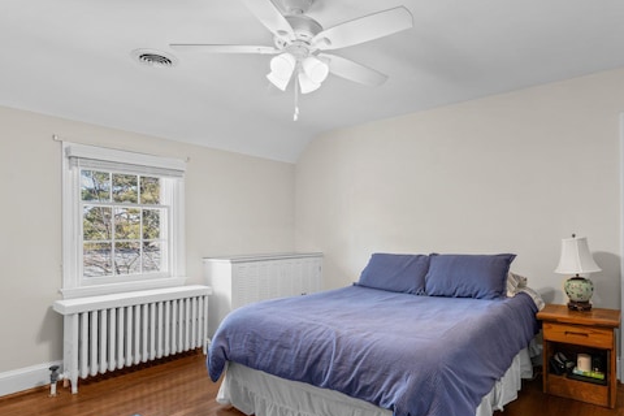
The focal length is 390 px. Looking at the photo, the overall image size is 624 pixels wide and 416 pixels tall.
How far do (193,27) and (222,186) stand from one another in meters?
2.16

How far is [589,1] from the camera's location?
2.03 metres

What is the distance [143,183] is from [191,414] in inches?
87.9

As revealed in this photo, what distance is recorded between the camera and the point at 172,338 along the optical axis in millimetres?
3632

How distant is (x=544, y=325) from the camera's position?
260 centimetres

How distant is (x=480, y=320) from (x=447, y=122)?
2201 mm

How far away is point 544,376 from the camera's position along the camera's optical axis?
2.58 m

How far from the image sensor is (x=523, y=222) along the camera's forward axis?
324 centimetres

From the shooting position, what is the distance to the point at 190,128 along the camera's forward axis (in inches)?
158

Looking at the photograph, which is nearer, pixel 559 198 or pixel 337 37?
pixel 337 37

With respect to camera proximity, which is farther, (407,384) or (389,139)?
(389,139)

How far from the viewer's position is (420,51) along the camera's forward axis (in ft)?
8.83

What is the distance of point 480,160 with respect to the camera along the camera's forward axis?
353 cm

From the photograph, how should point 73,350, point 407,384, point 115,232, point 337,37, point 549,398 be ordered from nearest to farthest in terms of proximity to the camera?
point 407,384 → point 337,37 → point 549,398 → point 73,350 → point 115,232

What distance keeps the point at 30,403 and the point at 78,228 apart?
4.37ft

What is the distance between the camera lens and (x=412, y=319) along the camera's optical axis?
7.51 feet

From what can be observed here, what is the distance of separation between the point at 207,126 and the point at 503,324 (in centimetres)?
325

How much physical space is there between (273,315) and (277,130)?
2639 millimetres

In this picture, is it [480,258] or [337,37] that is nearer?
[337,37]

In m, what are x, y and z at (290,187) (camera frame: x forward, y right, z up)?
(5.18, -0.26, 0.25)

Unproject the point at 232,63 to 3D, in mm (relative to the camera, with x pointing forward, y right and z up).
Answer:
(2968, -559, 1038)

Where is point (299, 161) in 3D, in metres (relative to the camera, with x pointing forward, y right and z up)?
(5.19, -0.14, 0.59)

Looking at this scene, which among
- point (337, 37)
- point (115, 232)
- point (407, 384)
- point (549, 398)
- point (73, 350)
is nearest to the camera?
point (407, 384)
